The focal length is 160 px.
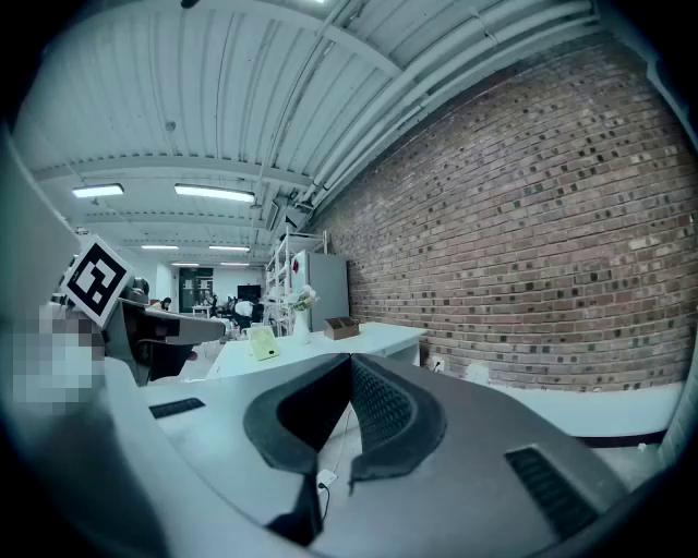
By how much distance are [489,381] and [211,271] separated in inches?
241.87

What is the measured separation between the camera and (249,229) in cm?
395.2

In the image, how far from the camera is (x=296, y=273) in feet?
6.342

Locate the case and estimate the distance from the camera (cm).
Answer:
(262, 344), 71.9 cm

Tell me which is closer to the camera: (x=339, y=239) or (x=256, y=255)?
(x=339, y=239)

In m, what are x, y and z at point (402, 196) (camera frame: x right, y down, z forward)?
(0.485, -0.714, 1.391)

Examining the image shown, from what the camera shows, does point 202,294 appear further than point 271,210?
Yes

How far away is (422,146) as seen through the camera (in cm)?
116.6

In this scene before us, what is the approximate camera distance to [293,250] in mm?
2726

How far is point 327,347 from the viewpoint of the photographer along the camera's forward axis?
869 mm

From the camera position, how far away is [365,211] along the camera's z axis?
6.035 ft

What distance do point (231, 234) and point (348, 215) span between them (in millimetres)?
3846

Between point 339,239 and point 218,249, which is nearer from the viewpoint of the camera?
point 339,239

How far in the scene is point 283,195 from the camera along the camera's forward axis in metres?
2.881

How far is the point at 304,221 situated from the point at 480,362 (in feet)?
11.128

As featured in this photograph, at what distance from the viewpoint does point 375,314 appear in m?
1.696

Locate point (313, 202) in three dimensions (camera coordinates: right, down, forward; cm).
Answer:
(-59.6, -119.8, 256.2)

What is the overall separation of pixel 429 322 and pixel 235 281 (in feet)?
16.400
